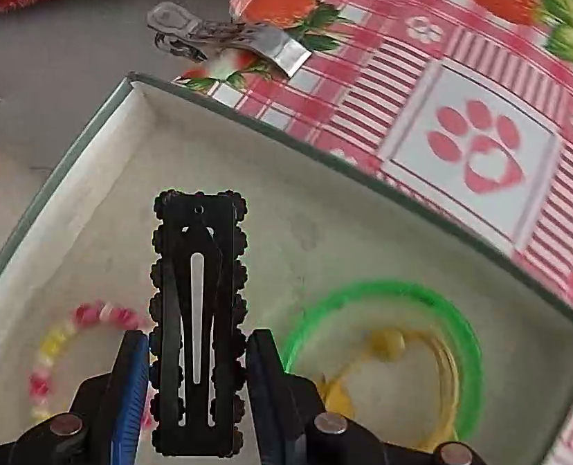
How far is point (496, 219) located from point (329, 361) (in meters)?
0.091

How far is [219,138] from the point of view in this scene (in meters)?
0.164

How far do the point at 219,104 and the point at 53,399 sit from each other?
0.461ft

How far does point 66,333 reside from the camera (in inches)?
6.18

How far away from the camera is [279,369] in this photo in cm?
9.9

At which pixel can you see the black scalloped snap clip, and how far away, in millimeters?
(198, 319), 121 millimeters

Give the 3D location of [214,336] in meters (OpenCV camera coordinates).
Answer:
(-0.021, 0.031, 0.122)

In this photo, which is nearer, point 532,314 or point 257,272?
point 532,314

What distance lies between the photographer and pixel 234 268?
0.126 metres

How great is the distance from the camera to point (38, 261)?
159 mm

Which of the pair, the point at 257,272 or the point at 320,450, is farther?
the point at 257,272

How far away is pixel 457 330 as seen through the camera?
14.0 centimetres

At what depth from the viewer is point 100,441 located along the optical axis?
0.069 meters

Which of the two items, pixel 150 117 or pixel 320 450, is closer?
pixel 320 450

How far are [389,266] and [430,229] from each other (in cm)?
2.4

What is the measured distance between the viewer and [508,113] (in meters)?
0.176

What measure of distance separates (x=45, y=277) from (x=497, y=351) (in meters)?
0.191

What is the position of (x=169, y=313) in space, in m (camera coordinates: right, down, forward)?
(-0.034, 0.024, 0.120)
